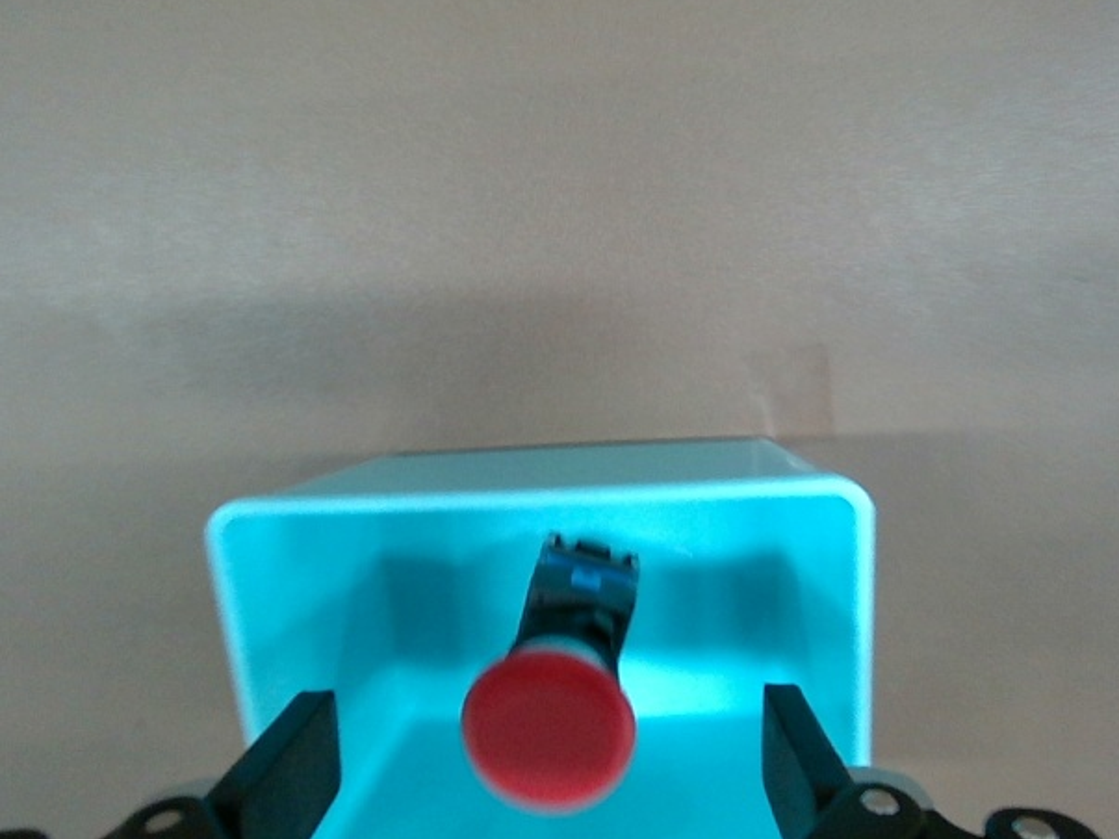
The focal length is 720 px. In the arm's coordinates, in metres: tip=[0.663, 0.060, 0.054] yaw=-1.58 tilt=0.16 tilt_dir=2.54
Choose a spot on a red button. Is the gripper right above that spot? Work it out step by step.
Red button: pixel (546, 713)
Spot straight below the gripper: (554, 705)
Gap right in the picture ≈ 0.000 m
Gap up in the picture ≈ 0.004 m
Picture right, in the arm's axes = (cos(yaw), sin(yaw)) = (cos(-1.58), sin(-1.58)) = (-0.009, -1.000)
Picture up, in the arm's axes = (-sin(yaw), cos(yaw)) = (1.000, -0.009)
Move = gap right * picture right + gap up * picture up = 0.000 * (-0.009, -1.000) + 0.004 * (1.000, -0.009) = (0.004, 0.000) m
New position = tip + move = (0.663, 0.060) + (0.004, 0.000) = (0.667, 0.060) m
Length of the move = sqrt(0.004^2 + 0.000^2) = 0.004 m
Lined up (within 0.02 m)? 0.004 < 0.02, so yes
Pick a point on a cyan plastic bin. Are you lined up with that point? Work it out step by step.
Cyan plastic bin: pixel (373, 583)
Spot straight below the gripper: (554, 705)
Gap right in the picture ≈ -0.067 m
Gap up in the picture ≈ 0.001 m
Picture right, in the arm's axes = (cos(yaw), sin(yaw)) = (cos(-1.58), sin(-1.58)) = (-0.009, -1.000)
Picture up, in the arm's axes = (-sin(yaw), cos(yaw)) = (1.000, -0.009)
Move = gap right * picture right + gap up * picture up = -0.067 * (-0.009, -1.000) + 0.001 * (1.000, -0.009) = (0.002, 0.067) m
New position = tip + move = (0.663, 0.060) + (0.002, 0.067) = (0.665, 0.127) m
Length of the move = sqrt(0.002^2 + 0.067^2) = 0.067 m
Lined up (within 0.02 m)? 0.067 >= 0.02, so no
